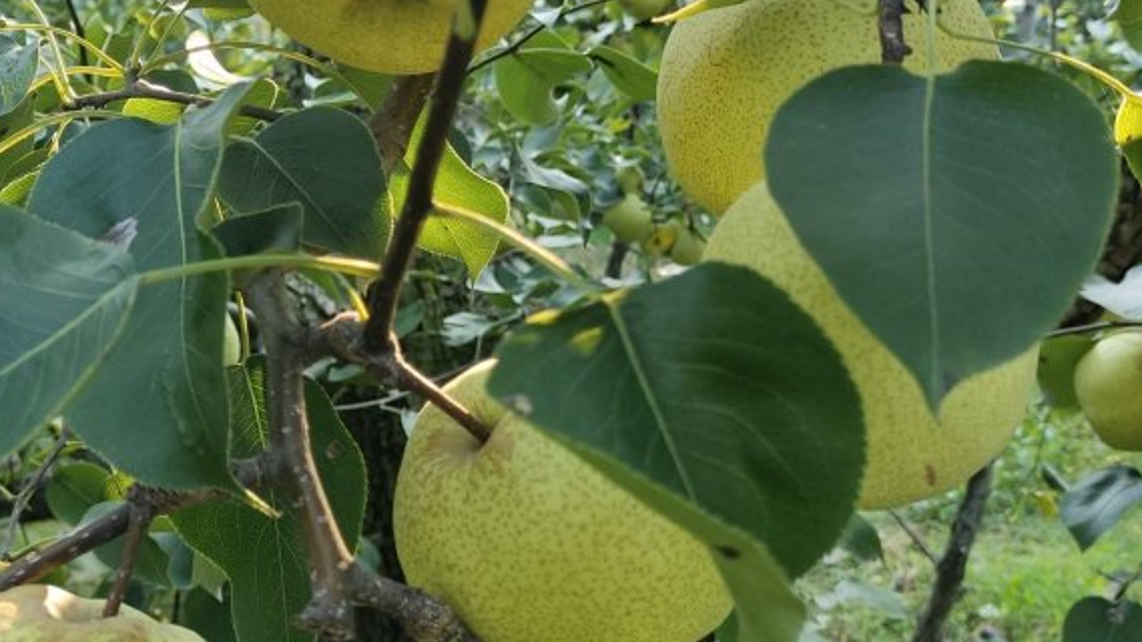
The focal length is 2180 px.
the spot at (x=109, y=179) z distance from camera ... 49.2 cm
foreground pick, the spot at (x=249, y=161) vs the leaf located at (x=705, y=424) ... The leaf located at (x=705, y=424)
estimated depth of the spot at (x=962, y=145) ... 42.8 cm
camera range to the spot at (x=163, y=410) ... 44.8 cm
